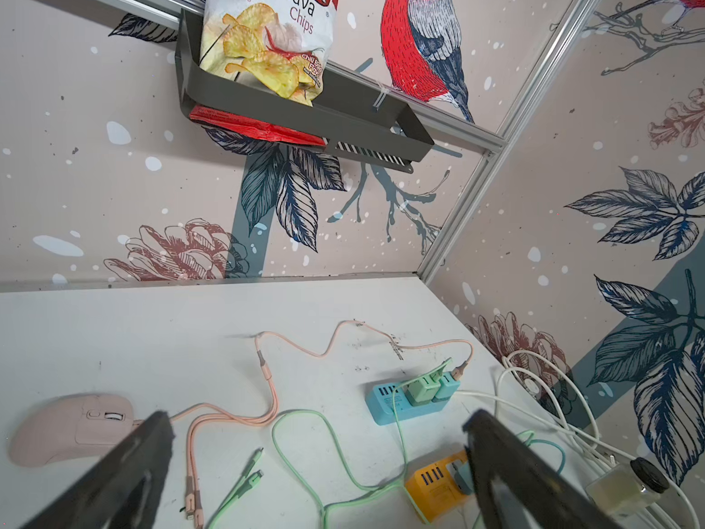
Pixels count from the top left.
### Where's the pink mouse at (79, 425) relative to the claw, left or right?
Left

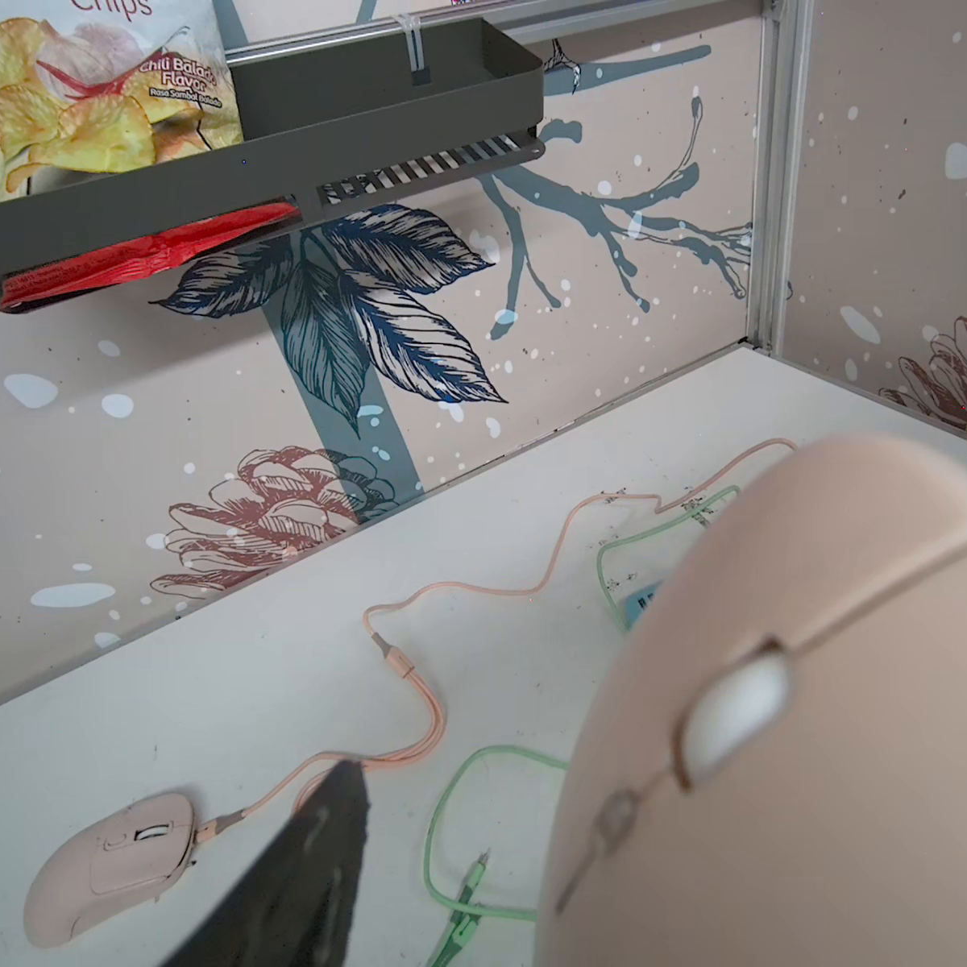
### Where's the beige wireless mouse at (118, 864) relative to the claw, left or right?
Left

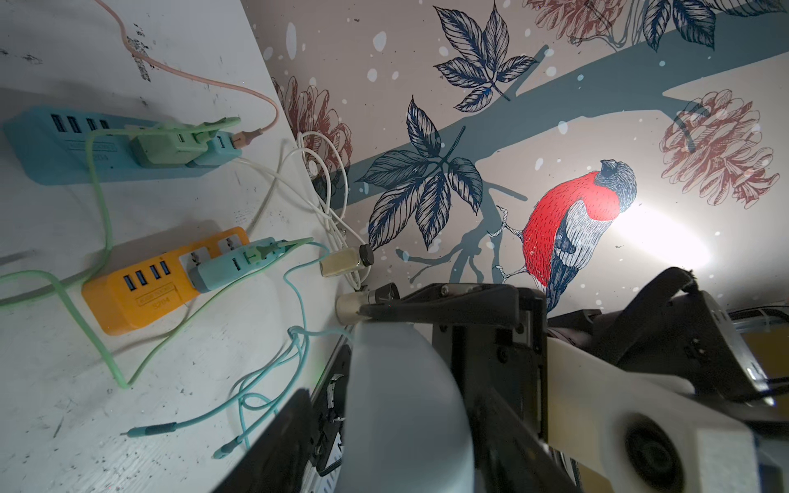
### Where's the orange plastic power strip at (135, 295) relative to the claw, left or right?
Left

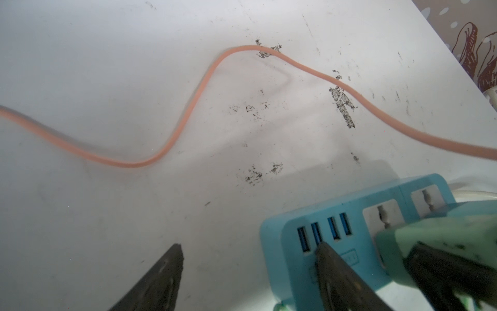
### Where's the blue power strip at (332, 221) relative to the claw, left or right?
Right

